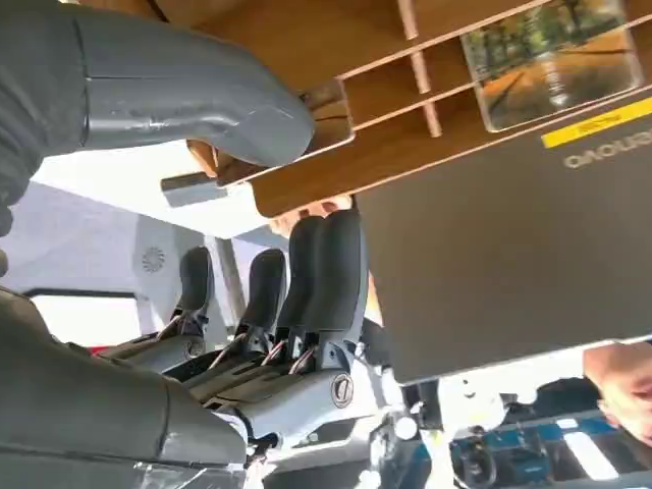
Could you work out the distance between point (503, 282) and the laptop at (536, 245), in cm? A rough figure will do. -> Straight line: 3 centimetres.
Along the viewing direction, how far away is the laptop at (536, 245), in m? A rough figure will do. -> Close to 0.30 metres.
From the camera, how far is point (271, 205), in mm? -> Close to 235 millimetres.
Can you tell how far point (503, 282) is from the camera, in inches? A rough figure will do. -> Point (503, 282) sits about 12 inches away.
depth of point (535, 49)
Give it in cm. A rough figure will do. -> I'd estimate 18 centimetres.
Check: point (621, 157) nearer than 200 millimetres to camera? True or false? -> False
